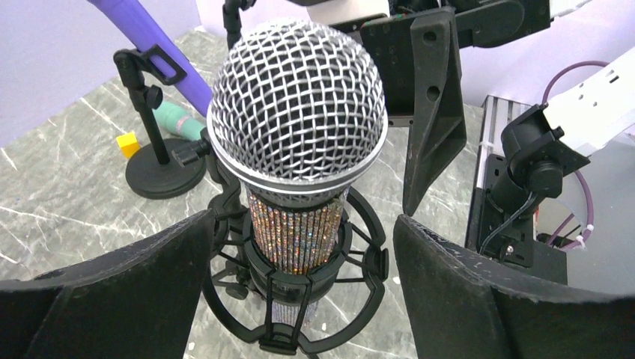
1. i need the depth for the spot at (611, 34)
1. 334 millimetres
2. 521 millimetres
2
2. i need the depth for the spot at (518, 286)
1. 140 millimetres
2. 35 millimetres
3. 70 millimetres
3
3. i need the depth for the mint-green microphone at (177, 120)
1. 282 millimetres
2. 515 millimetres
2
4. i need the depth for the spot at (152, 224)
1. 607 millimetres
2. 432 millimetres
2
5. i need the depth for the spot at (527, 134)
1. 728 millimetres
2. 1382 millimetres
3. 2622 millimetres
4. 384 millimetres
4
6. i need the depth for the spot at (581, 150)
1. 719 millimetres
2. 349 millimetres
2
